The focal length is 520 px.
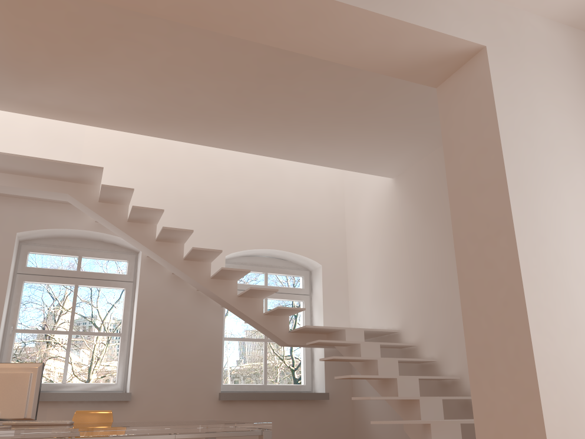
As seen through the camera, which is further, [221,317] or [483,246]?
[221,317]

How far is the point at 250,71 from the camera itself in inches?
164

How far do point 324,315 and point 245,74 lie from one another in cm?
350

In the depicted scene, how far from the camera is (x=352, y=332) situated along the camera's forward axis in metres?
5.46

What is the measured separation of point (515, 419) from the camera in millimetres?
2711

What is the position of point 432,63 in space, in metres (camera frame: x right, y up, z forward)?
(0.92, 1.02, 3.44)

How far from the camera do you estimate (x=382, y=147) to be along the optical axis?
17.8 feet

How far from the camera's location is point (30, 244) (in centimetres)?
590

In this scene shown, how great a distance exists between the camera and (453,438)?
3.90 m

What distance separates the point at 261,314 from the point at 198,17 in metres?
3.40

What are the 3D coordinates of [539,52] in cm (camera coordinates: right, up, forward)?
(164, 111, 347)

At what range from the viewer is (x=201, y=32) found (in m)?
3.72

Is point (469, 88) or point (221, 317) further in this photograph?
point (221, 317)

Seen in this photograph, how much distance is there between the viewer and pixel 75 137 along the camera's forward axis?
6.12 m

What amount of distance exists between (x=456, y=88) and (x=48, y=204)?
4.48 metres

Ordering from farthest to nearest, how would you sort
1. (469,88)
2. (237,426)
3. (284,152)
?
1. (284,152)
2. (237,426)
3. (469,88)

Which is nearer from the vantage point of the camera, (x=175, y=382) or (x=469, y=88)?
(x=469, y=88)

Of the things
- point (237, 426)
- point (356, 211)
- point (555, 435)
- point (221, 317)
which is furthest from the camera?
point (356, 211)

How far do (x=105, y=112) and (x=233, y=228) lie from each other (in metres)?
2.31

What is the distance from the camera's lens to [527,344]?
8.84 feet

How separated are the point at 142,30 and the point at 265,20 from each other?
3.75 feet

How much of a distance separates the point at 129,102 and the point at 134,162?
1.81 m

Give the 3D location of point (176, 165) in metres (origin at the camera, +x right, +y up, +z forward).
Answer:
(-1.44, 0.67, 6.50)
